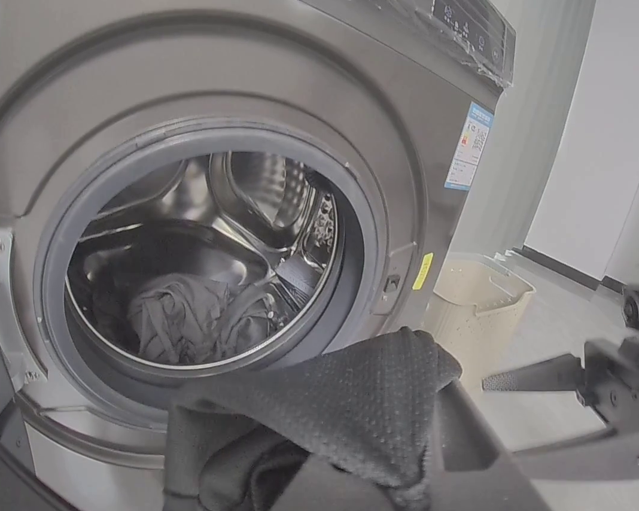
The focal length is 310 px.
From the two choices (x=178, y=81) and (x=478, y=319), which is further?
(x=478, y=319)

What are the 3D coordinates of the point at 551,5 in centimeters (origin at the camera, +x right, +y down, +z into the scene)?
(123.7, -138.1, 103.4)

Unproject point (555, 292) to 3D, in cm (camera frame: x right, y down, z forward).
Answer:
(148.6, 31.3, 165.2)

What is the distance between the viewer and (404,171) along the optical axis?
314 mm

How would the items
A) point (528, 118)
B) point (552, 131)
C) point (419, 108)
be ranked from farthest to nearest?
point (552, 131), point (528, 118), point (419, 108)

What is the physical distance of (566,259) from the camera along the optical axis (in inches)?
76.35

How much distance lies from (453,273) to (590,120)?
79.04 inches

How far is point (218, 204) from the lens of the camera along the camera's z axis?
534 millimetres

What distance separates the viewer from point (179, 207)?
19.92 inches

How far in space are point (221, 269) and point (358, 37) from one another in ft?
1.644

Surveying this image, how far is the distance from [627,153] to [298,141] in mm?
2579

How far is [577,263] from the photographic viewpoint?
1.875 meters

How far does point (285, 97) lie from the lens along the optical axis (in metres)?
0.220

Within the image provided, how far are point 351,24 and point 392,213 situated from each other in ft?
0.673

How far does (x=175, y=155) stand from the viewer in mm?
200

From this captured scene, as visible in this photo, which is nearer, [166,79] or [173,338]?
[166,79]

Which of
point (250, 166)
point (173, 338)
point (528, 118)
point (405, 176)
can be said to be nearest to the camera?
point (405, 176)

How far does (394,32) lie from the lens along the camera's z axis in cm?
21.5

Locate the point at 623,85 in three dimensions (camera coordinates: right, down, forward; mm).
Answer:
(2214, -1192, 1334)

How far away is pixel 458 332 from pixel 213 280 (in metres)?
0.532

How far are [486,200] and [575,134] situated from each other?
1.186 m

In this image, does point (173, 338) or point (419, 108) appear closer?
point (419, 108)

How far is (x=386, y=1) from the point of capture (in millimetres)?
193
